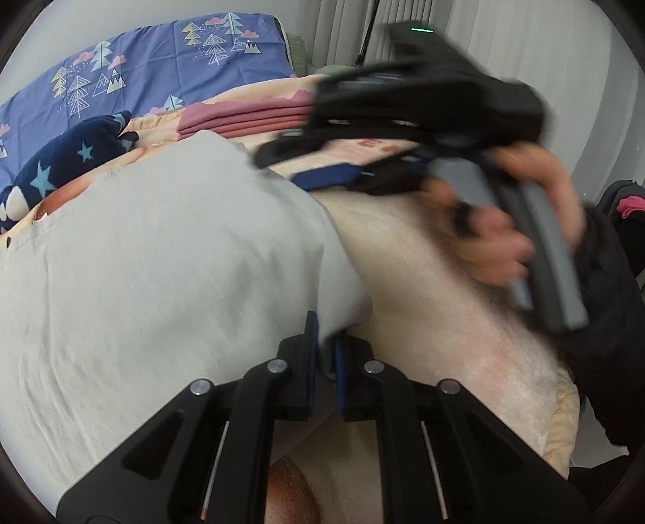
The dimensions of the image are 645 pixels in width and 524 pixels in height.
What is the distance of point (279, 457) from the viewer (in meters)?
0.082

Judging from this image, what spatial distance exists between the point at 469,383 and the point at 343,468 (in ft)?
0.273

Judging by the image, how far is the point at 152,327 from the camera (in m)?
0.098

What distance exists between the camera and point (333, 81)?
0.087 m

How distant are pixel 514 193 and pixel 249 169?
0.579ft

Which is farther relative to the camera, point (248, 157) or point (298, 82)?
point (298, 82)

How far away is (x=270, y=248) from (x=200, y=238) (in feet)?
0.148

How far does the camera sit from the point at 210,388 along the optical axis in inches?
2.71

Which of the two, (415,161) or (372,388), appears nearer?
(372,388)

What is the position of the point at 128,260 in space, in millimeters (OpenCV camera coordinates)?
(-124, 3, 122)

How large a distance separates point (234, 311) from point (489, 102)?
151mm

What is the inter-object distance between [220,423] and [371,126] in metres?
0.138

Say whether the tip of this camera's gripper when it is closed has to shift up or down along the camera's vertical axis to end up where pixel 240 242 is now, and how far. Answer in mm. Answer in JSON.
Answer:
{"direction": "up", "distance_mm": 43}

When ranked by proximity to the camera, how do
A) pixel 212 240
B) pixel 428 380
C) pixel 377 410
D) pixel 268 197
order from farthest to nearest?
pixel 268 197 → pixel 212 240 → pixel 428 380 → pixel 377 410

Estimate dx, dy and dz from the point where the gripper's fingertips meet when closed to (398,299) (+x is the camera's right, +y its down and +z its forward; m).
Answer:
(0.045, -0.010, 0.008)

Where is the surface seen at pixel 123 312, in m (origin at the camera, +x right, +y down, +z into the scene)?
(-0.108, 0.030, 0.099)

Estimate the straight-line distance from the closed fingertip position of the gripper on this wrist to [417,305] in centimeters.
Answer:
5.7

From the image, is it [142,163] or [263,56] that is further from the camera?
[263,56]

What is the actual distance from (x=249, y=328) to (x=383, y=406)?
0.227ft

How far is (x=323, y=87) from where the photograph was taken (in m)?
0.089

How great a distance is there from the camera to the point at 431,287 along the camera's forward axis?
146 millimetres

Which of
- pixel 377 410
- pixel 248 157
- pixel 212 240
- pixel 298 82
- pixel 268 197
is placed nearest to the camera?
pixel 377 410

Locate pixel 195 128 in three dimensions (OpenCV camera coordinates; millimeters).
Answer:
(-152, -153, 237)

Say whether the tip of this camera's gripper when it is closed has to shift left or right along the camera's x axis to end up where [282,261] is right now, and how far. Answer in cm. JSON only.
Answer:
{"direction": "left", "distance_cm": 2.1}

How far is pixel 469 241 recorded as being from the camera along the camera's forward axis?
0.364 feet

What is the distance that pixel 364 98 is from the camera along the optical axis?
0.088 m

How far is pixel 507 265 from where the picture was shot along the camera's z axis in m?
0.095
